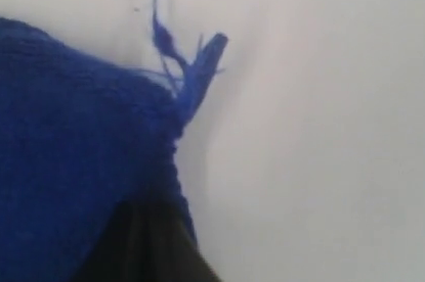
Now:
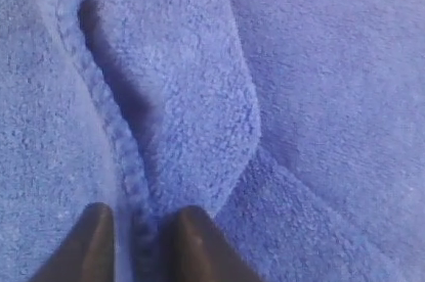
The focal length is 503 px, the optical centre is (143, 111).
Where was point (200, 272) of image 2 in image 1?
on the gripper
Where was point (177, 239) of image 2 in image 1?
on the gripper
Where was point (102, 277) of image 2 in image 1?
on the gripper
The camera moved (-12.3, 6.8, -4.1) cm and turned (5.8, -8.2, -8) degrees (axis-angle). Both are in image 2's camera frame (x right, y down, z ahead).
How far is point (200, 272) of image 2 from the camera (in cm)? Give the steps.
In image 1: it moves with the camera, so can't triangulate
Depth ≈ 8.7 cm
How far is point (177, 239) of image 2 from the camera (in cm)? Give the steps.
In image 1: it moves with the camera, so can't triangulate
Depth ≈ 10.8 cm
